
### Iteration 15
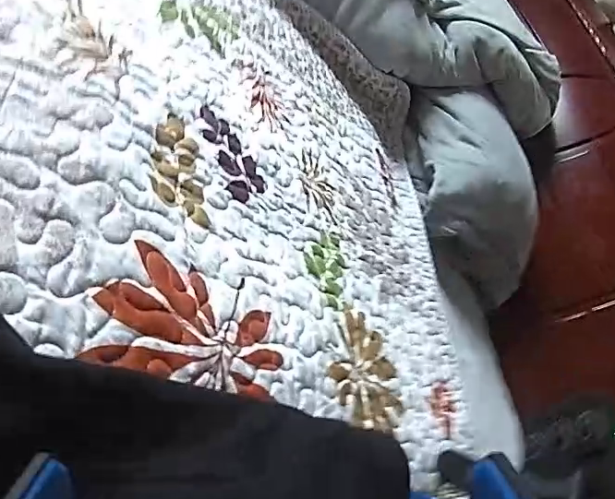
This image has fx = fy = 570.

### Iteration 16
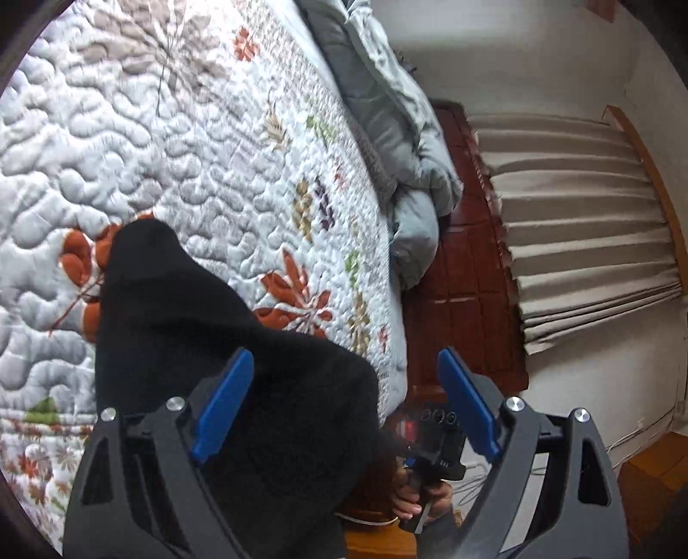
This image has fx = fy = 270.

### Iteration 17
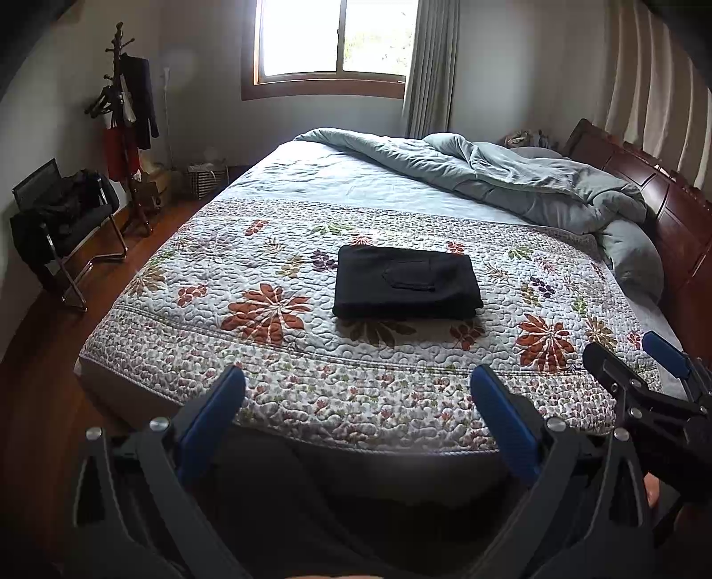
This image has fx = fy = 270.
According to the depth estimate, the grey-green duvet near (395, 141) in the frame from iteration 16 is 73 cm from the camera.
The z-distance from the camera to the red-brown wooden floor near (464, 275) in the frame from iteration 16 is 117 cm.
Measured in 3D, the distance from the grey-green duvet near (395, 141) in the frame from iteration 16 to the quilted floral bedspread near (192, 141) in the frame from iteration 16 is 71 cm.
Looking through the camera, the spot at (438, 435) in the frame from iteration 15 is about 60 cm away.
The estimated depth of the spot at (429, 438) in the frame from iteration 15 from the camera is 58 cm.
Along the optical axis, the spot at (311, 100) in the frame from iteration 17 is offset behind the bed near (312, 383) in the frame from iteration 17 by 145 cm.
